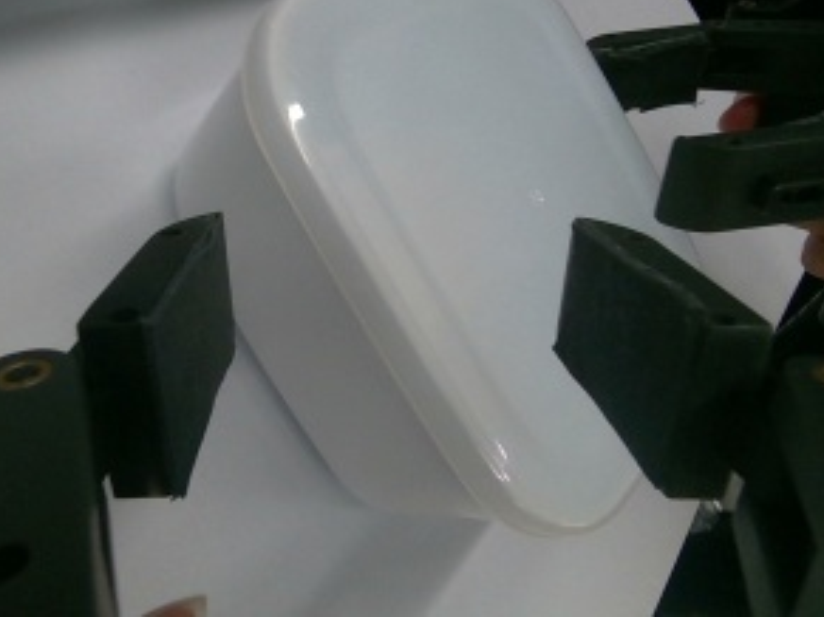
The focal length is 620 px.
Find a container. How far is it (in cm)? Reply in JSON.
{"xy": [412, 142], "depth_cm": 12.1}
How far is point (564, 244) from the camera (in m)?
0.141
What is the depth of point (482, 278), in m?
0.122
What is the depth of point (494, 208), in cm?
13.0
